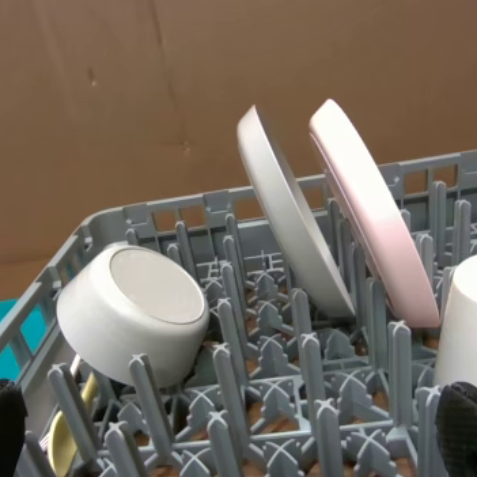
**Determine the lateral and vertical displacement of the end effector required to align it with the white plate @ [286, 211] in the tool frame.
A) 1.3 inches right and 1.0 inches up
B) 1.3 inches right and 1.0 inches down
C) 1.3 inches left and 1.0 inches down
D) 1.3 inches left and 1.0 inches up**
B)

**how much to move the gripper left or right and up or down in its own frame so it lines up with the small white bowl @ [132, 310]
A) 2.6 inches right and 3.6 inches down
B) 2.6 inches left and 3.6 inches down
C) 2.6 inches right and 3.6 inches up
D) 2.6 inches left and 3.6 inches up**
B)

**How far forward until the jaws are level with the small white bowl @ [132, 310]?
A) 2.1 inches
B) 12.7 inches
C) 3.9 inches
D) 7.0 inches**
D)

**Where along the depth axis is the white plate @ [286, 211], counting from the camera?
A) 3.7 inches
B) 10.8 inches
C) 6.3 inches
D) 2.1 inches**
B)

